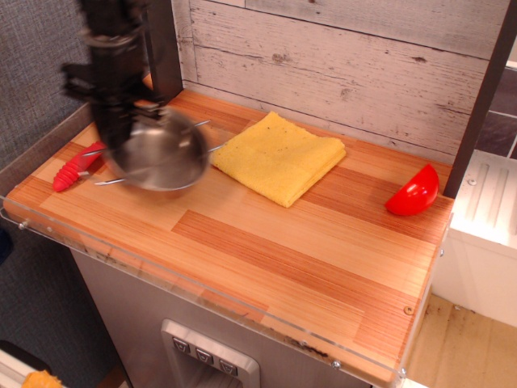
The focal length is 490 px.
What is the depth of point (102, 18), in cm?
37.3
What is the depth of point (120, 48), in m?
0.391
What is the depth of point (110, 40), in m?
0.381
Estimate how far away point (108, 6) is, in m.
0.366
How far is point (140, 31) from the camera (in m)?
0.413
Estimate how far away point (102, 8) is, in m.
0.368
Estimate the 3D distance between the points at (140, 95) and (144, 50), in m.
0.046
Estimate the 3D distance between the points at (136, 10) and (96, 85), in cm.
7.3
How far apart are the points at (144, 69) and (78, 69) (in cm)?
5.6
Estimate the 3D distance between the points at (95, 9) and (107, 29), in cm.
1.6
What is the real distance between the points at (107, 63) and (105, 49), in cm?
1.2
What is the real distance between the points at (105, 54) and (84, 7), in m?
0.038
